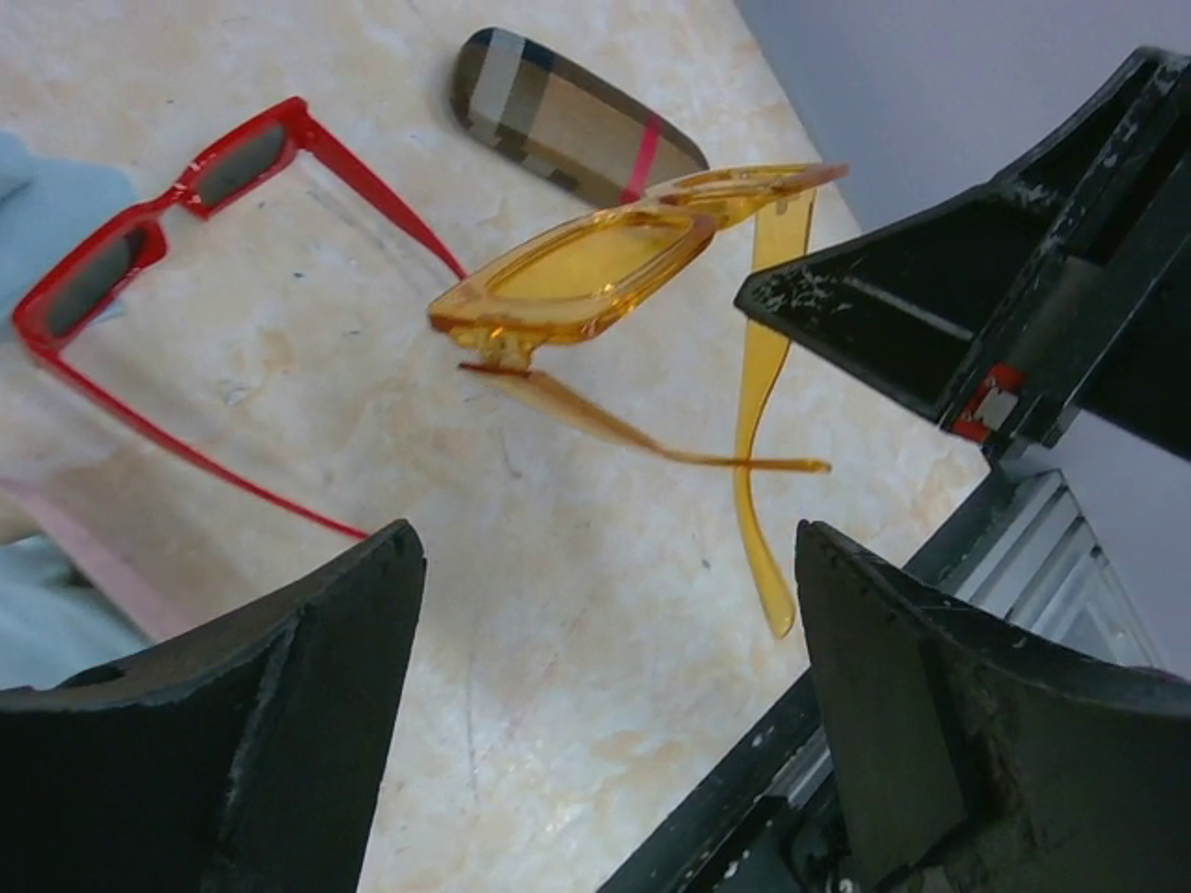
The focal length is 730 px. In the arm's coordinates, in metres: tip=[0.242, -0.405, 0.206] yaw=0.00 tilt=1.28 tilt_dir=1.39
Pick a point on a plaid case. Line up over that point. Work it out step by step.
Plaid case: pixel (535, 106)
Going straight down, the gripper lands at: (385, 631)
Gap right in the picture ≈ 0.036 m
Gap up in the picture ≈ 0.261 m
Picture right, in the arm's axes = (cos(yaw), sin(yaw)) = (cos(0.00), sin(0.00)) = (1.000, 0.000)
Picture up, in the arm's axes = (-sin(yaw), cos(yaw)) = (0.000, 1.000)
Move = gap right × picture right + gap up × picture up = 0.036 × (1.000, 0.000) + 0.261 × (0.000, 1.000) = (0.036, 0.261) m
Goal = tip + move = (0.242, -0.405) + (0.036, 0.261) = (0.278, -0.144) m
Distance to move = √(0.036² + 0.261²) = 0.263 m
Lined up to begin with (within 0.02 m)? 0.263 ≥ 0.02, so no
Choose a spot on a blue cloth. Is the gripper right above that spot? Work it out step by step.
Blue cloth: pixel (56, 199)
Going straight down, the gripper lands at: (385, 631)
Gap right in the picture ≈ -0.147 m
Gap up in the picture ≈ 0.153 m
Picture right, in the arm's axes = (cos(yaw), sin(yaw)) = (cos(0.00), sin(0.00)) = (1.000, 0.000)
Picture up, in the arm's axes = (-sin(yaw), cos(yaw)) = (0.000, 1.000)
Move = gap right × picture right + gap up × picture up = -0.147 × (1.000, 0.000) + 0.153 × (0.000, 1.000) = (-0.147, 0.153) m
Goal = tip + move = (0.242, -0.405) + (-0.147, 0.153) = (0.095, -0.252) m
Distance to move = √((-0.147)² + 0.153²) = 0.212 m
Lined up (within 0.02 m)? 0.212 ≥ 0.02, so no
